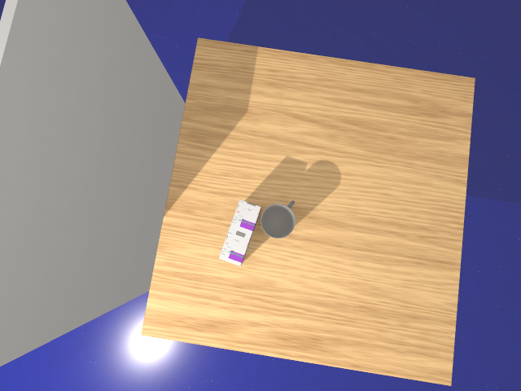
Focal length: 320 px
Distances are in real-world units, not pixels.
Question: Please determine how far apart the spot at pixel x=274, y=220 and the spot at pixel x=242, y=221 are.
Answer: 0.129 m

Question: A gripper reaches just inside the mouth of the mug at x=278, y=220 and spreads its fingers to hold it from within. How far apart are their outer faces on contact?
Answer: 0.085 m

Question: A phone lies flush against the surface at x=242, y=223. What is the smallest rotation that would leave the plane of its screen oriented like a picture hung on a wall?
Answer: 90°

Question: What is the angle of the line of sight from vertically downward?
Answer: 7°

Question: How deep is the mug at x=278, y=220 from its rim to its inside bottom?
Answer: 0.096 m

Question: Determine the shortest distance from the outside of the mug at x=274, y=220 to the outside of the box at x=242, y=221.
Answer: 0.008 m

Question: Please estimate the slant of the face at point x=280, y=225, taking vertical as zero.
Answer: 90°

